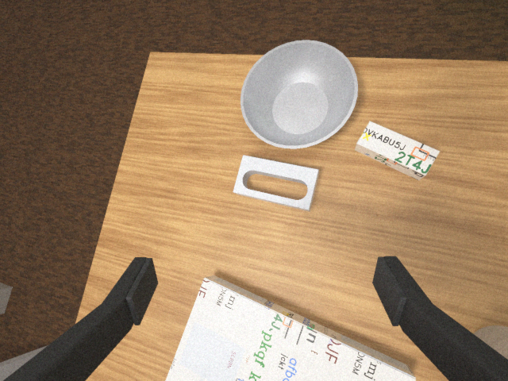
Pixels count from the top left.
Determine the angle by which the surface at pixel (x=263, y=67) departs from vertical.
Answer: 23 deg.
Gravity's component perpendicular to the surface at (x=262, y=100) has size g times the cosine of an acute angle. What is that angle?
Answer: 46 deg.
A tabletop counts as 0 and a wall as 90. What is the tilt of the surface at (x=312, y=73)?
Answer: 43 deg.
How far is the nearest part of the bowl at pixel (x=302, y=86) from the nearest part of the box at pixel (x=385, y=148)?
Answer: 2 cm.
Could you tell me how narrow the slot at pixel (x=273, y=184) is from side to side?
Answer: 2 cm.
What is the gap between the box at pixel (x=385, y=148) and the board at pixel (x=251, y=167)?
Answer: 4 cm.
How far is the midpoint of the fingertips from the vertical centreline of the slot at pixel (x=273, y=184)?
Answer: 8 cm.
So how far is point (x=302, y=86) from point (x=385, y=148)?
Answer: 12 cm.
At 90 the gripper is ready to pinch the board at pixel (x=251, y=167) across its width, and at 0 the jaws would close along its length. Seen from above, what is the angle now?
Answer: 16 deg.
